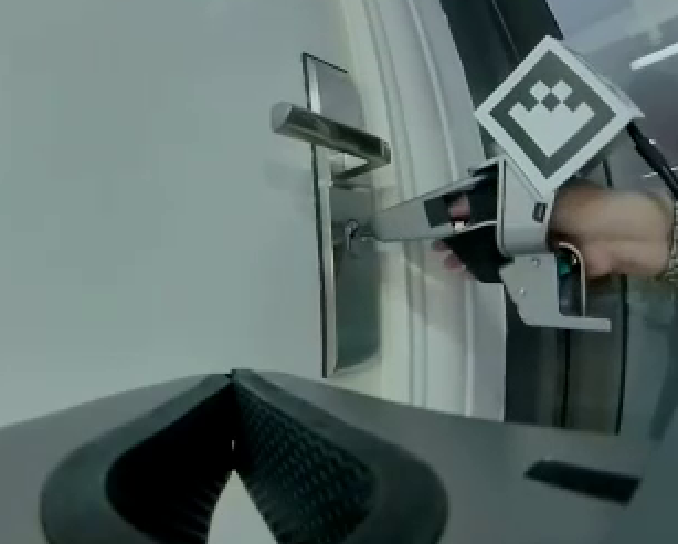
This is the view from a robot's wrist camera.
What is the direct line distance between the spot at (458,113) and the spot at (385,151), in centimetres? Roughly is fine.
Estimated: 29 centimetres.
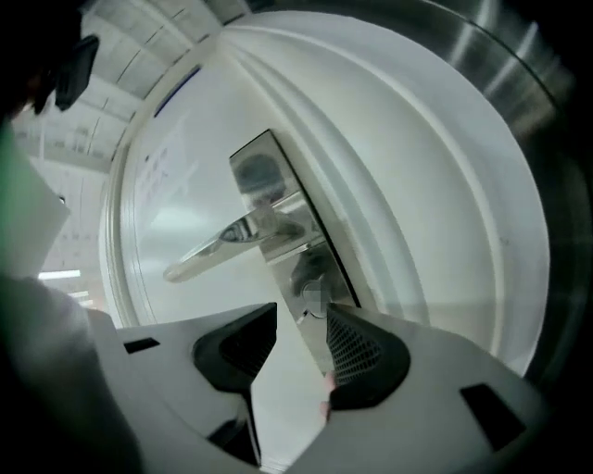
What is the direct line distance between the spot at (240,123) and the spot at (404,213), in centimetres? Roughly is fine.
Estimated: 24 centimetres.
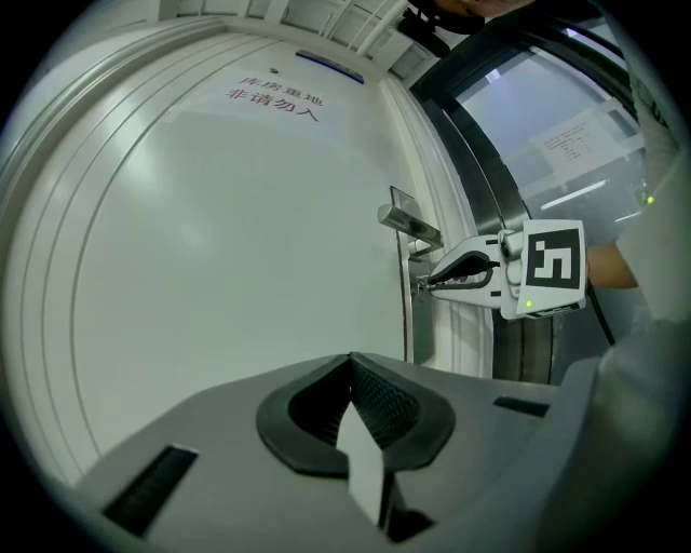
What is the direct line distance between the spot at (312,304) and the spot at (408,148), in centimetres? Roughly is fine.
Estimated: 47 centimetres.
